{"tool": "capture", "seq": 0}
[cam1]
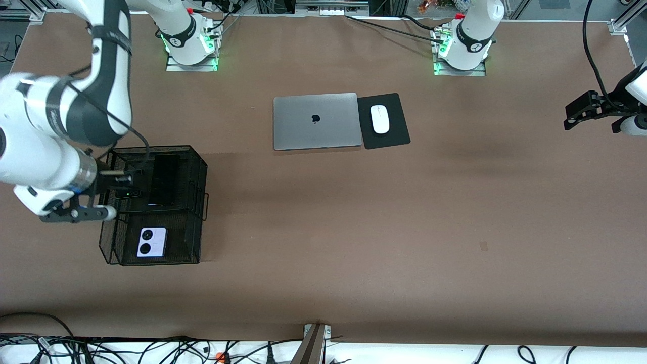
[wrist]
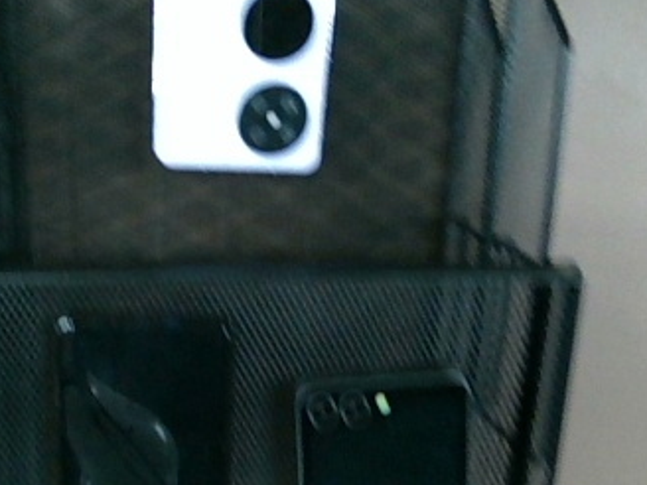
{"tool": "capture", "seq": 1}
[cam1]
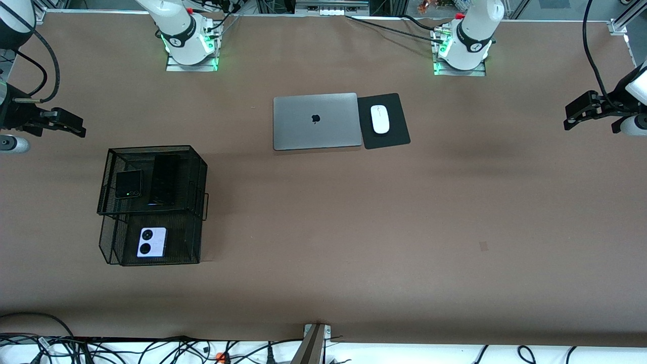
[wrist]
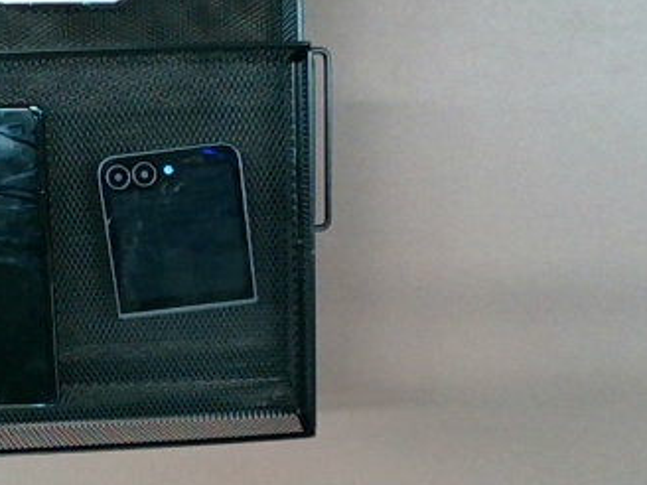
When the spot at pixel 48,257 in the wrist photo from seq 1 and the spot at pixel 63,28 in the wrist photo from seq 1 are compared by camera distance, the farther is the spot at pixel 63,28 in the wrist photo from seq 1.
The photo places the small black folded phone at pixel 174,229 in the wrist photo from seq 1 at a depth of 380 mm.
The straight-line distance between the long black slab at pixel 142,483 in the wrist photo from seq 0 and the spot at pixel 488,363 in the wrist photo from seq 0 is 163 mm.
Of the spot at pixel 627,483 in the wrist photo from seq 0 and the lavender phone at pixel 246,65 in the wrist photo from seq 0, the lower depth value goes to the lavender phone at pixel 246,65 in the wrist photo from seq 0.
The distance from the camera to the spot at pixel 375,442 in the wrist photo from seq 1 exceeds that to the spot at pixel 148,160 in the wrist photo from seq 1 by 194 mm.
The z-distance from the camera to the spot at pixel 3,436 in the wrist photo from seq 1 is 378 mm.
